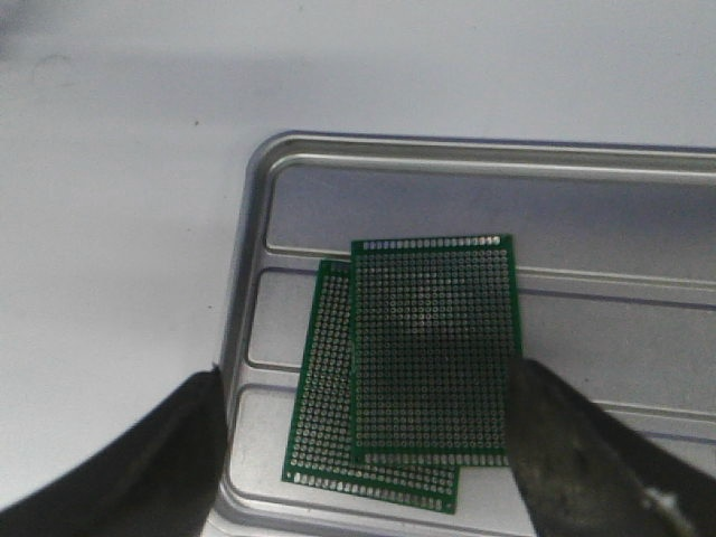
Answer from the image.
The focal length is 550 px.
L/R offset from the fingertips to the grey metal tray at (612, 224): Right by 9.2 centimetres
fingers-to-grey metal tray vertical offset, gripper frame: Up by 0.9 centimetres
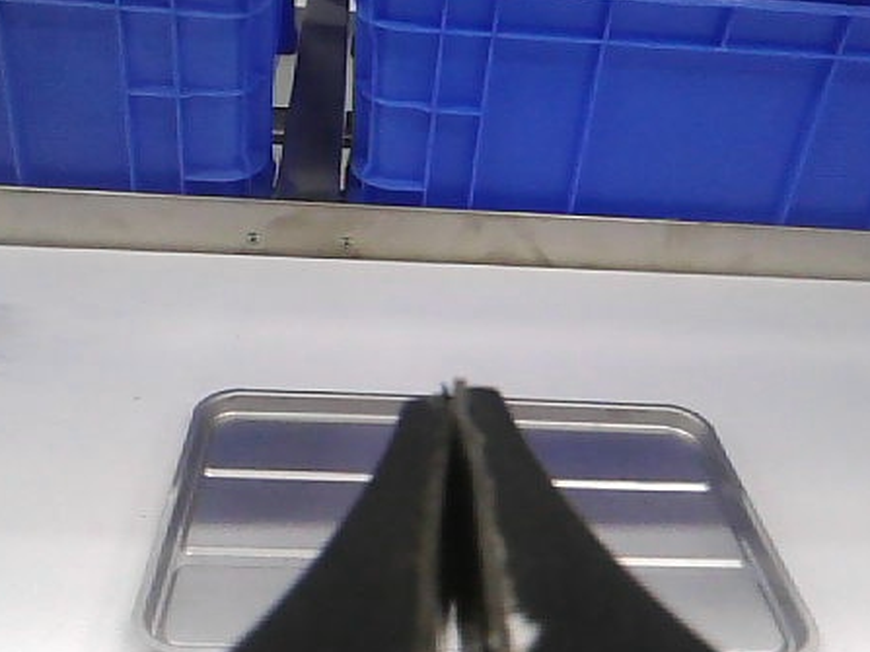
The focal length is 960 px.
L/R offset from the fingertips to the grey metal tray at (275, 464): Left by 7.3 centimetres
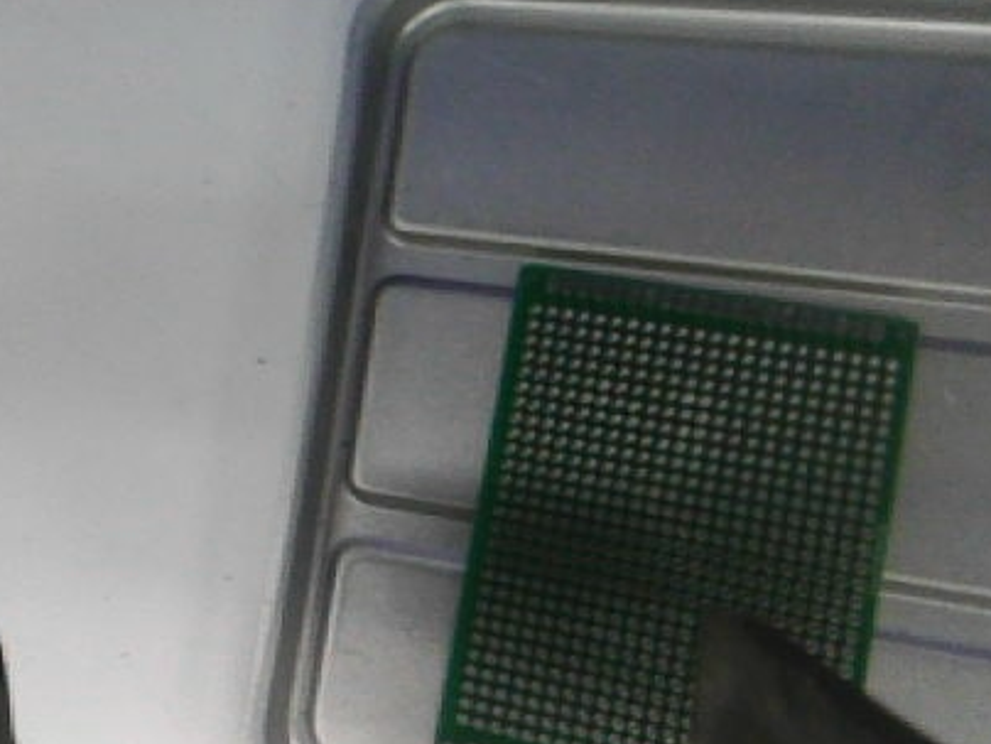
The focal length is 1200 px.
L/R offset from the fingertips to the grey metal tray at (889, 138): Right by 8.4 centimetres
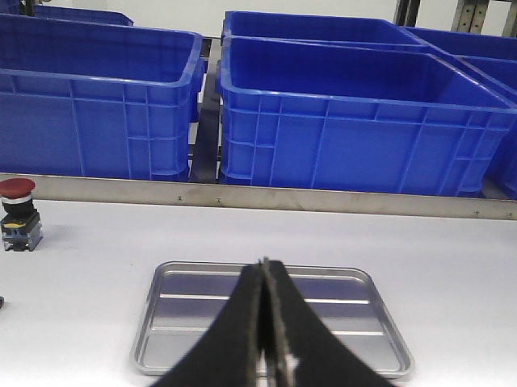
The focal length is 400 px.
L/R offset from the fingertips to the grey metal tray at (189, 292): Left by 7.3 centimetres
